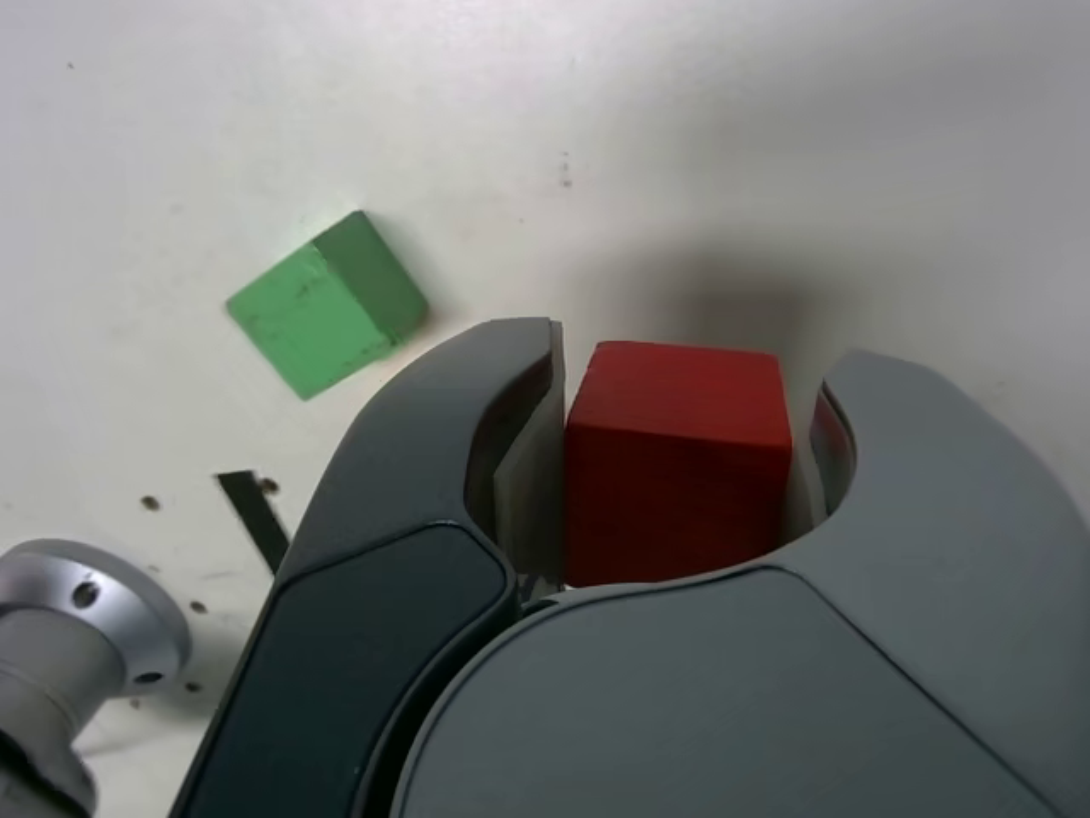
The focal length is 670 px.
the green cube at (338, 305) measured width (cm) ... 6
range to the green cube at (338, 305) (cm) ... 21
